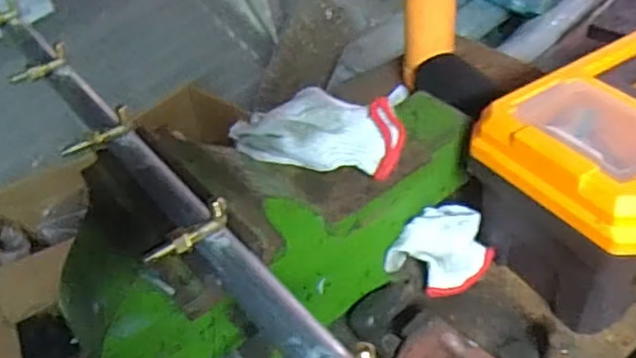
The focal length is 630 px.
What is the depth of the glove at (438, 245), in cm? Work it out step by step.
Endpoints: (385, 254), (494, 254)
Real size ≈ 11.9 cm
Apparent size = 494 − 385 = 109 px
Depth = focal length × real size ÷ apparent size = 630 × 11.9 ÷ 109 = 68.8 cm
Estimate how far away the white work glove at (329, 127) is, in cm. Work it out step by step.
Endpoints: (228, 133), (406, 133)
Real size ≈ 17.8 cm
Apparent size = 406 − 228 = 178 px
Depth = focal length × real size ÷ apparent size = 630 × 17.8 ÷ 178 = 63.0 cm
